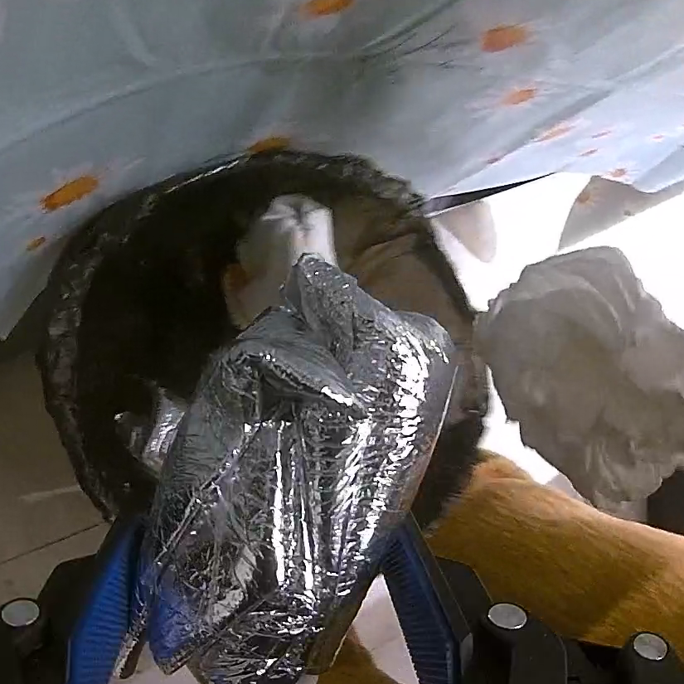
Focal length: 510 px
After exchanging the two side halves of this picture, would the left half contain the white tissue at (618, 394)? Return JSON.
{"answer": "yes"}
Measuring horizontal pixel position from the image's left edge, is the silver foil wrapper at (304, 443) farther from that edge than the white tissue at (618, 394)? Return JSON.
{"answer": "no"}
